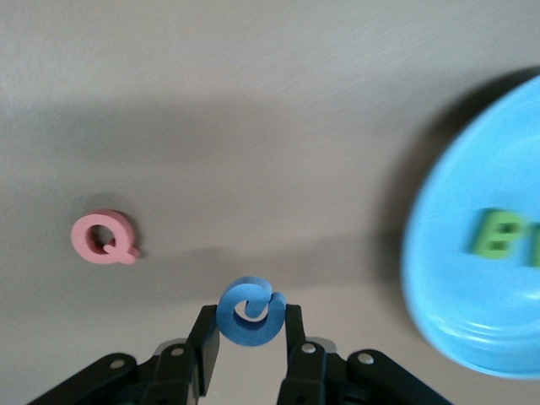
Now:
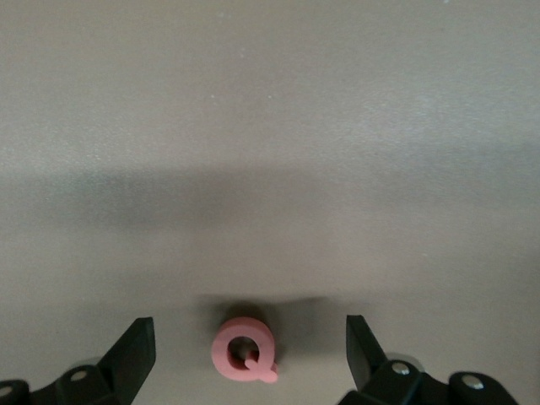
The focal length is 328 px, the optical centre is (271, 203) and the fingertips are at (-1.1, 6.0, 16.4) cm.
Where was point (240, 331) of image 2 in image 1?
[99, 220]
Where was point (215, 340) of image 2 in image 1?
[75, 224]
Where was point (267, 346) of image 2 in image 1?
[121, 232]
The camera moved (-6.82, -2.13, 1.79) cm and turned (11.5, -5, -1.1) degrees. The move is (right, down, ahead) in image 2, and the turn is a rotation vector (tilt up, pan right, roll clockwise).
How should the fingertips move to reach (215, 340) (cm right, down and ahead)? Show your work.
Same point in image 1: (75, 224)
Lens distortion: small
Without the rotation = (75, 224) rotated by (-11.5, 5, 1.1) degrees = (106, 286)
Disparity in x = 106 - 215 = -109 px
Pixels from centre = 106 - 271 = -165 px
Depth = (focal length * move right - pixels from centre * move ahead) / disparity = (328 * (-6.82) - (-165) * 1.79) / (-109) = (-2236.96 - (-295.35)) / (-109) = -1941.61 / (-109) = 17.8 cm
Right of the camera = (x - centre x) * depth / focal length = (215 - 271) * 17.8 / 328 = -3.0 cm
Down from the camera = (y - centre y) * depth / focal length = (340 - 203) * 17.8 / 328 = 7.4 cm
From the fingertips = (right, down, depth) - fingertips = (-3.0, 7.4, 17.8) - (-1.1, 6.0, 16.4) = (-1.9, 1.4, 1.4) cm
Would the fingertips close on that exact spot? maybe
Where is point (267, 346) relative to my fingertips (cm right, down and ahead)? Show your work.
Same point in image 1: (121, 232)
Lens distortion: small
Without the rotation = (121, 232) rotated by (-11.5, 5, 1.1) degrees = (148, 296)
Disparity in x = 148 - 267 = -119 px
Pixels from centre = 148 - 271 = -123 px
Depth = (focal length * move right - pixels from centre * move ahead) / disparity = (328 * (-6.82) - (-123) * 1.79) / (-119) = (-2236.96 - (-220.17)) / (-119) = -2016.79 / (-119) = 16.9 cm
Right of the camera = (x - centre x) * depth / focal length = (267 - 271) * 16.9 / 328 = -0.2 cm
Down from the camera = (y - centre y) * depth / focal length = (346 - 203) * 16.9 / 328 = 7.4 cm
From the fingertips = (right, down, depth) - fingertips = (-0.2, 7.4, 16.9) - (-1.1, 6.0, 16.4) = (0.9, 1.4, 0.5) cm
Would the fingertips close on that exact spot? maybe
